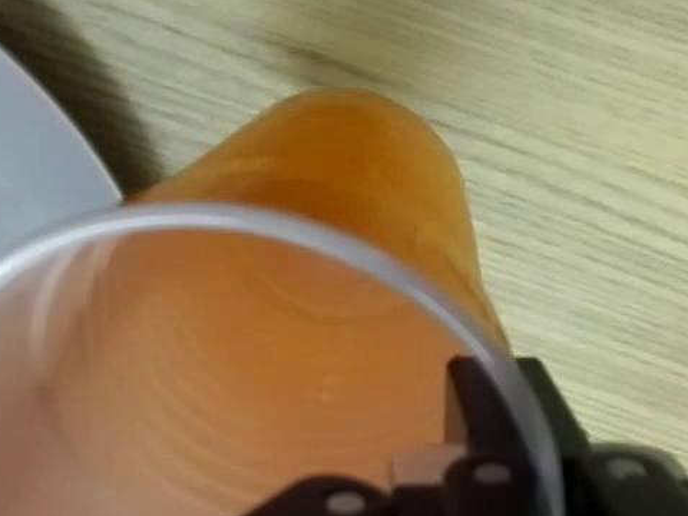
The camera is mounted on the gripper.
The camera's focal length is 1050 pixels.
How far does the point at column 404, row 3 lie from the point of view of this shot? about 0.27 m
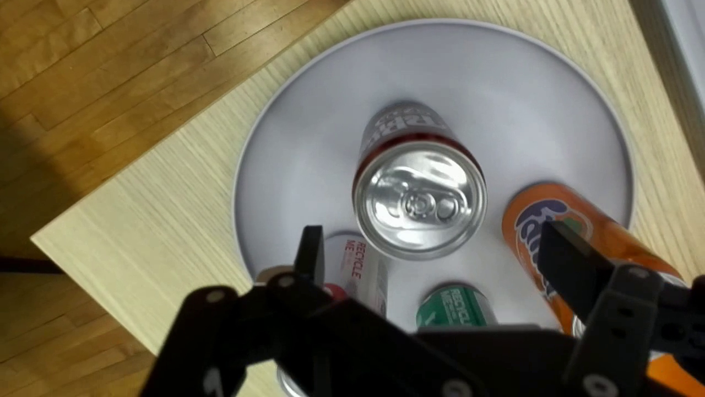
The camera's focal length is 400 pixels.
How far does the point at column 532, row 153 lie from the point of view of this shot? about 0.26 m
